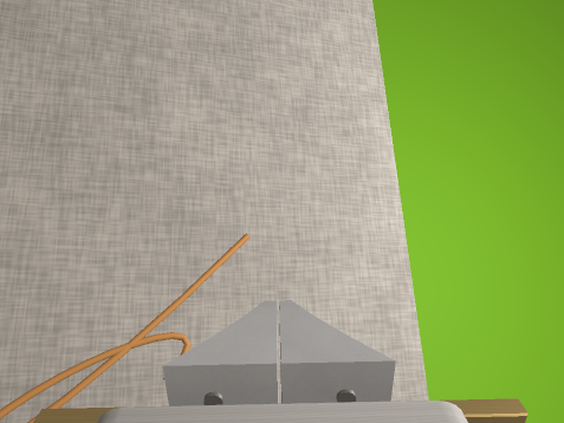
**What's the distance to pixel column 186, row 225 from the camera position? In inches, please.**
14.0

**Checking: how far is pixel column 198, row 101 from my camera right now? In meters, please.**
0.400

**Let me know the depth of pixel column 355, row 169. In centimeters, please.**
42.1

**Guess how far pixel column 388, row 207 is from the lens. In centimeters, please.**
41.6

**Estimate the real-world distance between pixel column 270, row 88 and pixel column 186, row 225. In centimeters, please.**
16.7

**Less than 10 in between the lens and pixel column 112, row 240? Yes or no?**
no

